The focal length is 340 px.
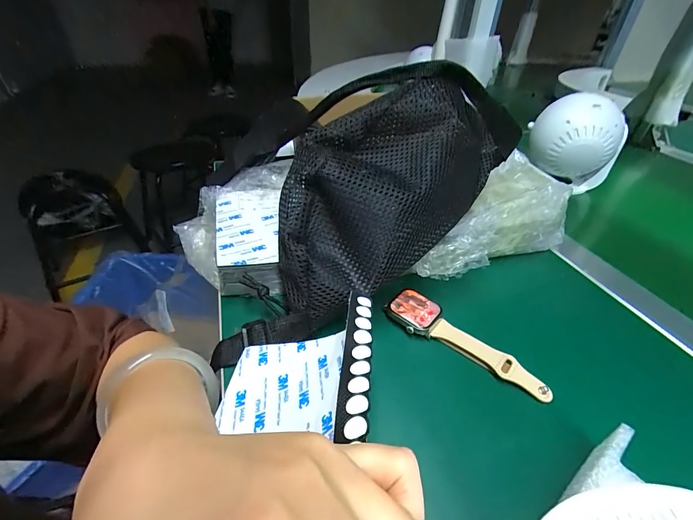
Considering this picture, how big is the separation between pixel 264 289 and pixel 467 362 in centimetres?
16.7

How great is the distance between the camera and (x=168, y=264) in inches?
42.26

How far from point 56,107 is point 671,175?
1.72m

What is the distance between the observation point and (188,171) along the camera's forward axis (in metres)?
1.24

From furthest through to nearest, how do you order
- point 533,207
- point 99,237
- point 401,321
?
point 99,237 > point 533,207 > point 401,321

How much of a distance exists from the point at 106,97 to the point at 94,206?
443 mm

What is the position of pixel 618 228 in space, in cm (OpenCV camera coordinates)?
(61.8, -7.2, 76.3)

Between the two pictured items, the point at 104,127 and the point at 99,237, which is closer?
the point at 104,127

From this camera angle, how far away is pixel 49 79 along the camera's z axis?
3.529ft

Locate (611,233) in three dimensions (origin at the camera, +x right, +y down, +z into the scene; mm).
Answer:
(612, -60, 774)

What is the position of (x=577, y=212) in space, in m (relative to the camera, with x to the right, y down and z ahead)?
(0.349, -0.071, 0.507)

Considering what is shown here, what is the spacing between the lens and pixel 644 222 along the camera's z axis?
2.392 feet

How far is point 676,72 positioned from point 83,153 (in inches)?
66.37

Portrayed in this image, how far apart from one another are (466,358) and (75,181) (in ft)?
5.01

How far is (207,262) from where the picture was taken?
12.23 inches

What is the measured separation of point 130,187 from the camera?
1.33 metres

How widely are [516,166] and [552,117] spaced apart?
0.14 meters

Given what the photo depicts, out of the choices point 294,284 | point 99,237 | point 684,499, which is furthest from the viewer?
point 99,237

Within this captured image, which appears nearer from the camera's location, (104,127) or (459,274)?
(459,274)

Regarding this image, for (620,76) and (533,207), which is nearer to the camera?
(533,207)

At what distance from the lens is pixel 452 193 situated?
282 mm

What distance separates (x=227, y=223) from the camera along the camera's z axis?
316 millimetres

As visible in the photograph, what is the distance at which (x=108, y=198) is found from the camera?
4.320 feet
